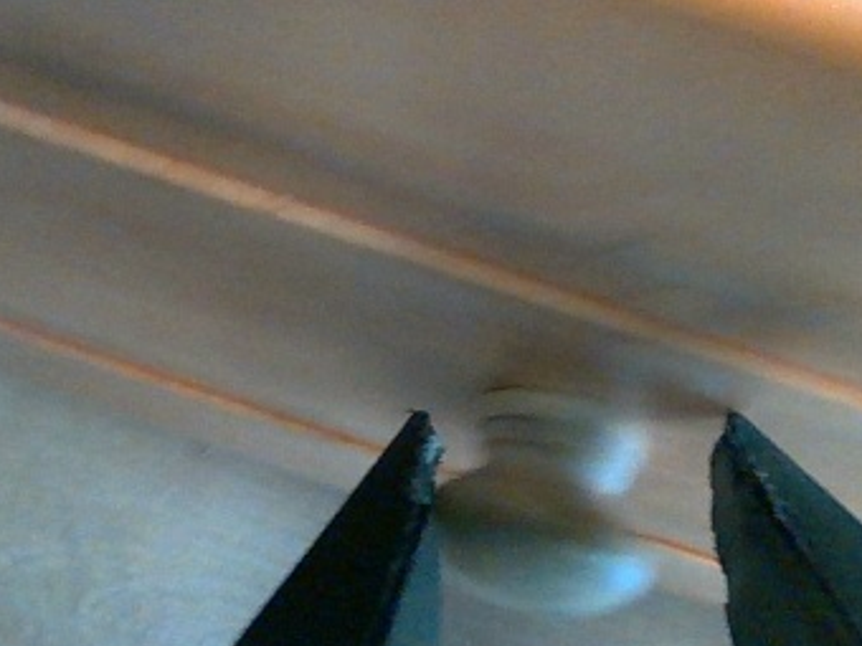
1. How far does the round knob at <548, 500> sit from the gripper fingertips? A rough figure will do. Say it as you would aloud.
fifteen millimetres
